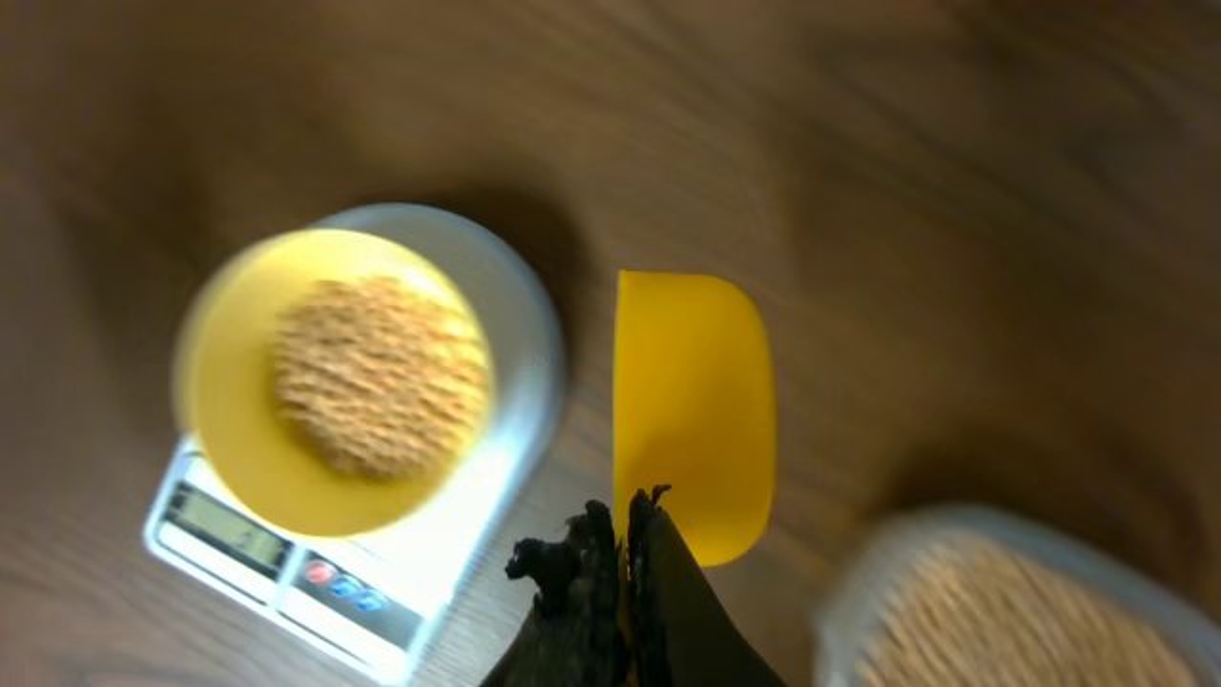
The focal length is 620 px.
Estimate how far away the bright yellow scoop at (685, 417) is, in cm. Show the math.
True size ≈ 3.1 cm
Edges: (615, 417), (773, 417)
Size in the image = 773 − 615 = 158 px
Distance = focal length × true size ÷ size in the image = 620 × 3.1 ÷ 158 = 12.2 cm
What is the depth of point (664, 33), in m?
0.311
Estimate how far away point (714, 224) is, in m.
0.312
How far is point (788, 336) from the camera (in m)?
0.312
